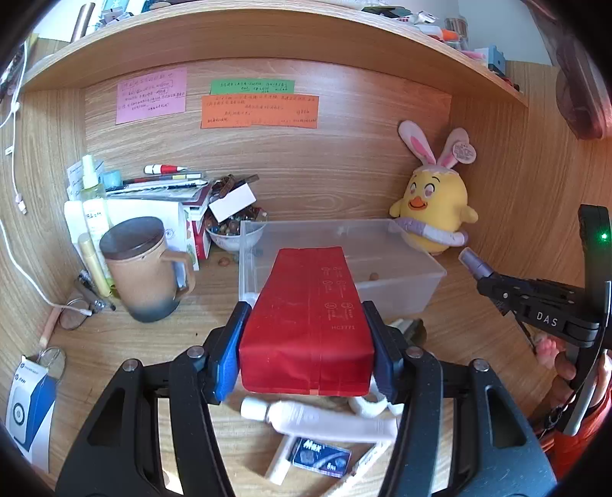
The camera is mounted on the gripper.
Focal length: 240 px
Prompt: In the actual world, the spot at <314, 91> is how far from the spot at <393, 291>, in inches?
Response: 14

Prompt: The spot at <106, 274>: less than 20 inches from camera? Write 1 for yes and 0 for no.
Response: 1

Prompt: How much farther than the spot at <350, 53> is the spot at <384, 245> from the camera, in inches?
Response: 6

Prompt: What depth does the camera see the spot at <393, 291> at, in inches?
Response: 10

Prompt: I'm trying to tell which is farther from the camera, the spot at <314, 91> or the spot at <255, 381>.
Response: spot at <314, 91>

Prompt: What's the length of the vector from the spot at <255, 381> to the spot at <306, 183>, in inches?
Response: 16

Prompt: Depth to the spot at <306, 183>, please. I need it in inches.
Response: 18

